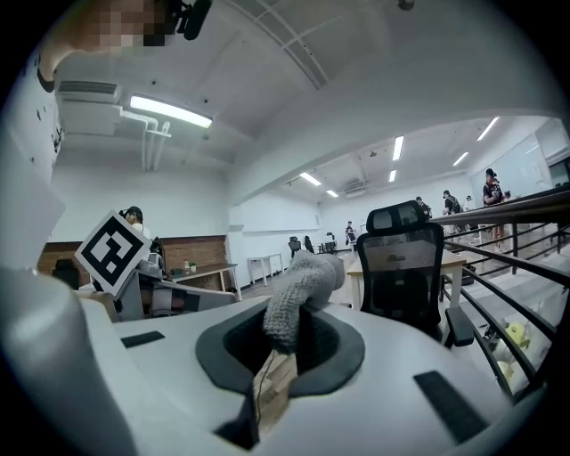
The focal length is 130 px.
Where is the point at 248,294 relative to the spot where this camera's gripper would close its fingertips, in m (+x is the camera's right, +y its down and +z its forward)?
(-0.824, 1.341, 2.571)

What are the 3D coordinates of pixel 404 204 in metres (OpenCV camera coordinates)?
(0.678, -0.147, 0.627)

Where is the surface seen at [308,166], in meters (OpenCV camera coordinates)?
(0.324, -0.966, 1.947)

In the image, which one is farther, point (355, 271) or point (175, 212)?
point (175, 212)

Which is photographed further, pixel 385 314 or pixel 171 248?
pixel 171 248

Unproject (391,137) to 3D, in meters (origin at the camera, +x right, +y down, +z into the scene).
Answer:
(1.329, -1.180, 1.264)

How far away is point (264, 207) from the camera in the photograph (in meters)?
4.078

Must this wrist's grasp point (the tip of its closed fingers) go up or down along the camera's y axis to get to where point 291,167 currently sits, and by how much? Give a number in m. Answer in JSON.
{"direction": "up", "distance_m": 1.015}

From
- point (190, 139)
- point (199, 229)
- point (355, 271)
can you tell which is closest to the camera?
point (355, 271)

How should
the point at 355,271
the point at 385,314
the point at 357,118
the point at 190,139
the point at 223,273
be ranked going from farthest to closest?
the point at 223,273 > the point at 190,139 > the point at 357,118 > the point at 355,271 > the point at 385,314

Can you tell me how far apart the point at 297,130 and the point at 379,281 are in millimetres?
2260

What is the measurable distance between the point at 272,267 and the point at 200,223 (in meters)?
2.447

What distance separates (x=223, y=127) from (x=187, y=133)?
0.660 meters

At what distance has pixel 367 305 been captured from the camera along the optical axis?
0.683 m

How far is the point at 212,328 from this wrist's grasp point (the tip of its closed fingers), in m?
0.061

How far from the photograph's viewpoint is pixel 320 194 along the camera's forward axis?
645.4 cm

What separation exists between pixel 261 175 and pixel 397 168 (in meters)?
5.131

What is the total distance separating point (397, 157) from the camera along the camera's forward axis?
9.072 feet

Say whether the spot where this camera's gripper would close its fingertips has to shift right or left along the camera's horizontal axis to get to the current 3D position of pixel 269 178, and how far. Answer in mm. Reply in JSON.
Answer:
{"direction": "left", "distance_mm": 309}

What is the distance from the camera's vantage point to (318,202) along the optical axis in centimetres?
659.6

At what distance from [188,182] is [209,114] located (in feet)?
4.854

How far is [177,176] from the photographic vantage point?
88.42 inches

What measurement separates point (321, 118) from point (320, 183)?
2.713 m

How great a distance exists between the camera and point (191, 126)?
166.5 cm

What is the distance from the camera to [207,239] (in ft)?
9.021

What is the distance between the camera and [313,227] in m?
6.156

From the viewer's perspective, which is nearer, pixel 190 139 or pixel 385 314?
pixel 385 314
